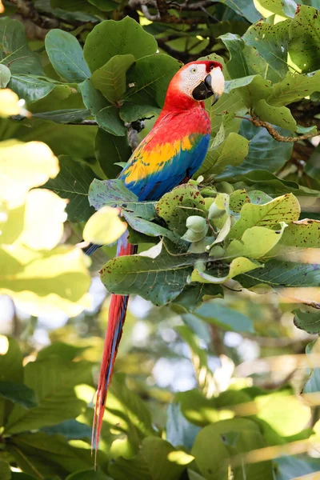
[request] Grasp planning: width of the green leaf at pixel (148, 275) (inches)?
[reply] 3.5 in
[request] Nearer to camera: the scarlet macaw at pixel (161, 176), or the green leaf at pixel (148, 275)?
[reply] the green leaf
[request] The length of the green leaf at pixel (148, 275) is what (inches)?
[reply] 6.0 in
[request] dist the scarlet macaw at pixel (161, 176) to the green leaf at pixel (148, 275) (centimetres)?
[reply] 47.1 cm
